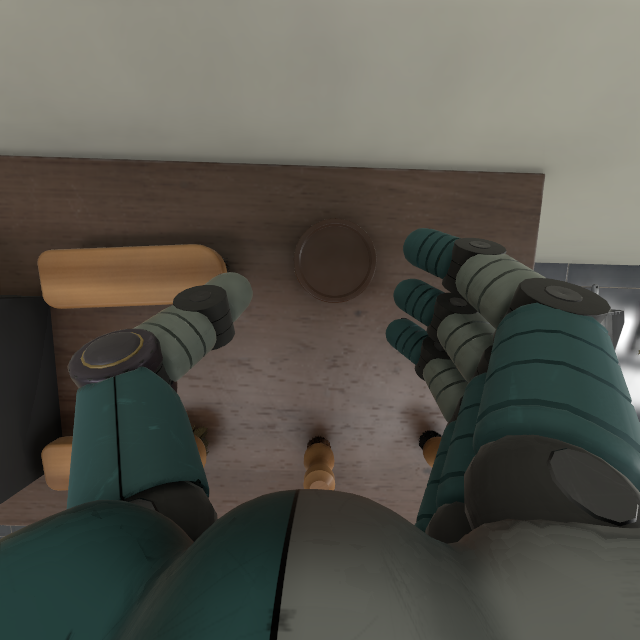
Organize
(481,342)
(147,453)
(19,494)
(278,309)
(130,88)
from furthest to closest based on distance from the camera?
(19,494)
(278,309)
(130,88)
(481,342)
(147,453)

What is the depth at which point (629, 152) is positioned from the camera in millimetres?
239

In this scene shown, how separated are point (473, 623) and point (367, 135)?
27.1 cm

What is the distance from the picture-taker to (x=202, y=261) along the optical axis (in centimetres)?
24.6

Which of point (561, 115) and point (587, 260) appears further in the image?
point (587, 260)

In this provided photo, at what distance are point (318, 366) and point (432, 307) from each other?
16.0 centimetres

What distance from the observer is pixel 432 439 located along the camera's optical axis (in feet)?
0.948

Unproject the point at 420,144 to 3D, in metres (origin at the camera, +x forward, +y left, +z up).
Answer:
(0.235, -0.089, 0.155)

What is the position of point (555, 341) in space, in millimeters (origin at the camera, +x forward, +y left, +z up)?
(77, -68, -6)

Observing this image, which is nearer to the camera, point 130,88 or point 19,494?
point 130,88

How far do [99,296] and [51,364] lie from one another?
4.74 inches

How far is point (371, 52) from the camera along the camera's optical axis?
0.145 meters

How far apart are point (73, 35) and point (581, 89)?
29.4cm

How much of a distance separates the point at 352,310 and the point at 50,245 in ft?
1.073

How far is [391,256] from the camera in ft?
0.940

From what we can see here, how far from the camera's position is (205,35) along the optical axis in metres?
0.138

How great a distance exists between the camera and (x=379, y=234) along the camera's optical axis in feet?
0.931

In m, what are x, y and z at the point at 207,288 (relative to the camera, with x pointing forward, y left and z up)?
(0.171, 0.072, 0.020)

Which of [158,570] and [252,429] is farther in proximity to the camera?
[252,429]

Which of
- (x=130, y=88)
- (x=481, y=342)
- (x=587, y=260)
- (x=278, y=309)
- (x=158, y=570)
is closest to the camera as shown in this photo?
(x=158, y=570)

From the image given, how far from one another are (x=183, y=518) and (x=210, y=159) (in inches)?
12.07

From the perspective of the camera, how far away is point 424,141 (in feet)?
0.755

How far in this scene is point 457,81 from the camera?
0.163 metres
